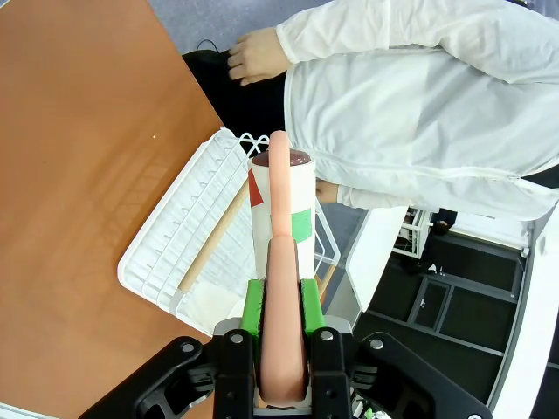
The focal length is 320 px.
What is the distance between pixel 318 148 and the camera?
1.943 ft

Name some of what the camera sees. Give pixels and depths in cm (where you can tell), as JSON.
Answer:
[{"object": "basket", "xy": [167, 253], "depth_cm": 49.3}, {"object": "roll", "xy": [302, 190]}, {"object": "handle", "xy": [279, 227], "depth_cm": 16.3}]

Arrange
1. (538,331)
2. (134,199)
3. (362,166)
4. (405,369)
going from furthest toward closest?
(538,331)
(362,166)
(134,199)
(405,369)

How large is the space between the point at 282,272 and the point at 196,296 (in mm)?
479

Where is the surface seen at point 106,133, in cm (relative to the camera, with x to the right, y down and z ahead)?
(-22.7, -10.5, 36.4)

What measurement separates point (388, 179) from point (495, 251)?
5.308 metres

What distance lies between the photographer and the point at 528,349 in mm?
3077

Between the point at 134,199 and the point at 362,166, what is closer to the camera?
the point at 134,199

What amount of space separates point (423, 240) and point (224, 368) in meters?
4.889

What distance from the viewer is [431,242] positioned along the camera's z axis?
5227mm

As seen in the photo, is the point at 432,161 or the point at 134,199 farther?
the point at 432,161

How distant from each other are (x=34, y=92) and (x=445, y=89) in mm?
596

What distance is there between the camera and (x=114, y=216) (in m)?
0.404

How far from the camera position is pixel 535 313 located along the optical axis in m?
3.300

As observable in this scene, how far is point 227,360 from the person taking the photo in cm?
9.3

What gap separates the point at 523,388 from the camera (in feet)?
9.209

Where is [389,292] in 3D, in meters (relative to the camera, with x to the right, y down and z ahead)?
(1.890, 1.341, 5.067)

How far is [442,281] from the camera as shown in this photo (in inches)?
185.51
